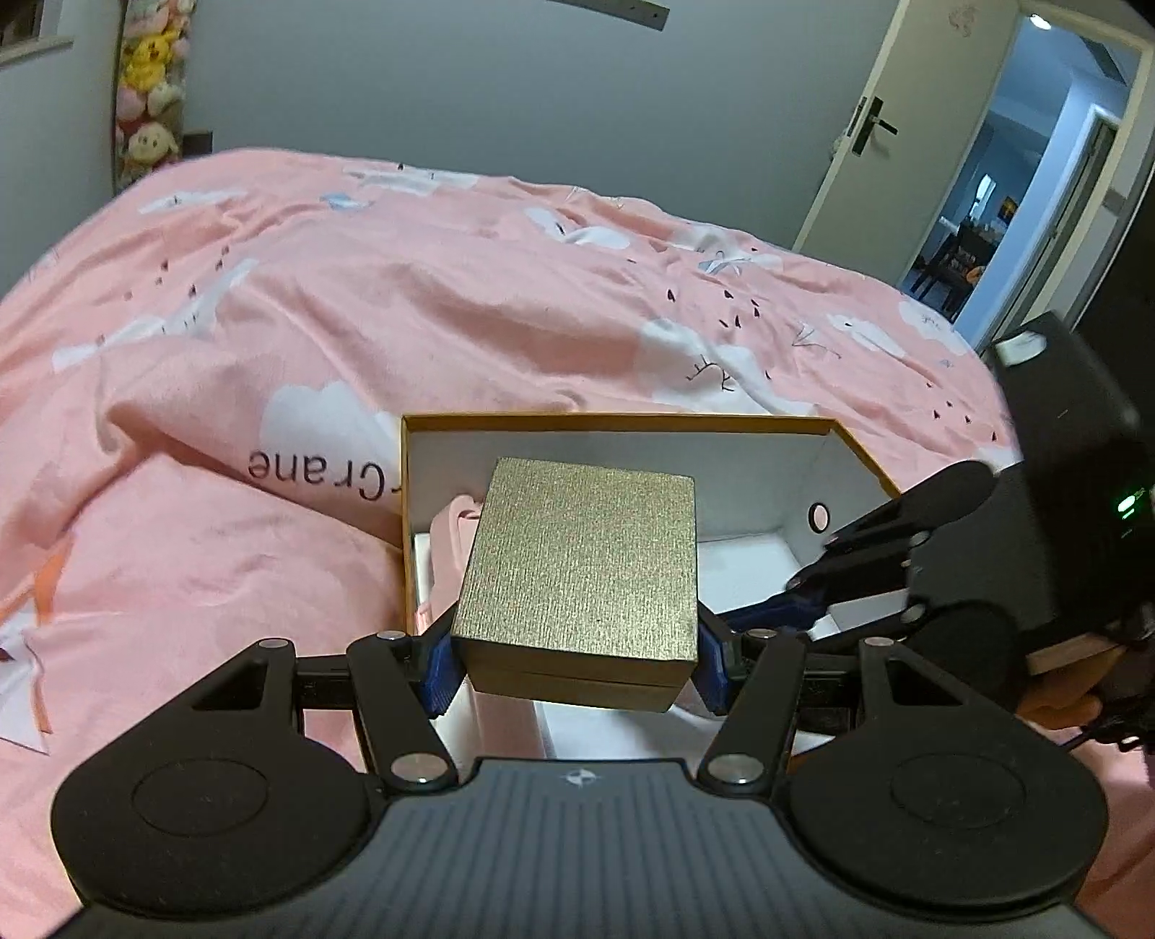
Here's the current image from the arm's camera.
Question: Looking at this photo, is the pink bedspread at (362, 290) or the door at (865, 131) farther from where the picture was taken?
Answer: door

Question: How far off is the open container at (613, 420) from whoever took this picture? Answer in inches. Leave out the unit.
Answer: 12.1

Question: Camera distance of the gold textured box at (578, 571)? Answer in inches. Leave out the unit.
Answer: 4.8

